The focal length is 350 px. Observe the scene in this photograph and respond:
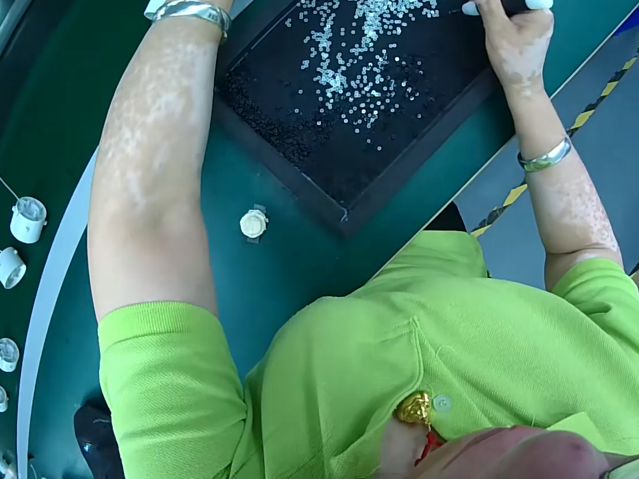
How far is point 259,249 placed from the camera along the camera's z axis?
1.180 ft

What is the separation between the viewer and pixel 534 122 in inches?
10.21

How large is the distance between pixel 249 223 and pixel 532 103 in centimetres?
29.2

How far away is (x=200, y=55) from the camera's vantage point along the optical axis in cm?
19.6

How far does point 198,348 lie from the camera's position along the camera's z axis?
0.571ft

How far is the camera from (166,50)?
0.593ft

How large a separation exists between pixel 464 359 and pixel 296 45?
11.91 inches

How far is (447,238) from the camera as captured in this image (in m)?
0.46

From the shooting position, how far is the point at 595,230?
265 millimetres

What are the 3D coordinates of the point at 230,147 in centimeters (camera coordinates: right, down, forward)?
(-8.8, -8.8, 32.0)

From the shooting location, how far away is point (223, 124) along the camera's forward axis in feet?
1.02

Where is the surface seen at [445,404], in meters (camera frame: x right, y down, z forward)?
(0.076, 0.105, 0.189)

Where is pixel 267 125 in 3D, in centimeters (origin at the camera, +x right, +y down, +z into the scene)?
(-5.1, -10.6, 30.9)

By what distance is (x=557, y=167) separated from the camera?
0.27 metres
